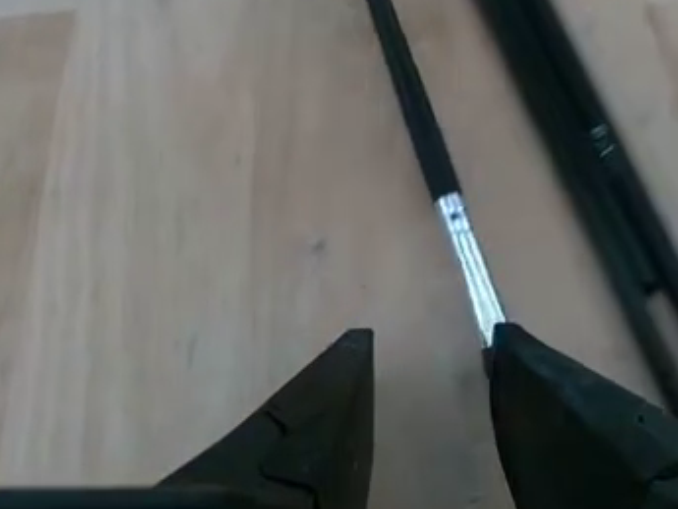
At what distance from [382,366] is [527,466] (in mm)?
36

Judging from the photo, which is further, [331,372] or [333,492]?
[331,372]

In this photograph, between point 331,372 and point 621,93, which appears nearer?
point 331,372

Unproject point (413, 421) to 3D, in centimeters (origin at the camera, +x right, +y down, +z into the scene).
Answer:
(1.3, 2.9, 11.1)

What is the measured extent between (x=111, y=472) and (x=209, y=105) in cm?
7.9

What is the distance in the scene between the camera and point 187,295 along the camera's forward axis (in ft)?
0.413

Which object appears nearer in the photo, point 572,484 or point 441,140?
point 572,484

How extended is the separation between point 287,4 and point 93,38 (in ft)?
0.160

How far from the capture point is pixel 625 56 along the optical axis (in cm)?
13.9

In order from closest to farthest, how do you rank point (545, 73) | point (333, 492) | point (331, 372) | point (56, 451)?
point (333, 492), point (331, 372), point (56, 451), point (545, 73)

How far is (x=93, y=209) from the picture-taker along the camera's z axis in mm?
137

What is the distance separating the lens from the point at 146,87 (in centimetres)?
14.9

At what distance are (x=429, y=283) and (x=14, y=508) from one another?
9.3 cm

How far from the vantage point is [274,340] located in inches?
4.73

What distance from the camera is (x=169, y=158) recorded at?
0.140m

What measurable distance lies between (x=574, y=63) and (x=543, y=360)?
0.078 m

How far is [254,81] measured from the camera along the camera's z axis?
0.482 feet

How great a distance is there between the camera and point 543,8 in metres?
0.144

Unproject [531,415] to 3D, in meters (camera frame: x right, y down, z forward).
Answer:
(0.026, 0.021, 0.084)

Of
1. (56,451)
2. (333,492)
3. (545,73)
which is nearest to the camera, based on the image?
(333,492)

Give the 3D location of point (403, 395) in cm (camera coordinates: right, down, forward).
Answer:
(1.2, 2.5, 11.3)

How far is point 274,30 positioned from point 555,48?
0.217 ft

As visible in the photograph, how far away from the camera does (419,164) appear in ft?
0.437
